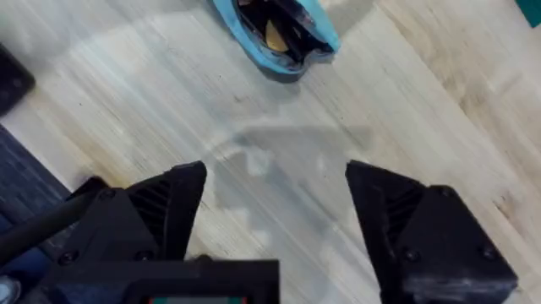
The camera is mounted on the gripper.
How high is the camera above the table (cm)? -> ~40.0 centimeters
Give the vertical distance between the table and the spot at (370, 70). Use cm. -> ~0.0 centimeters
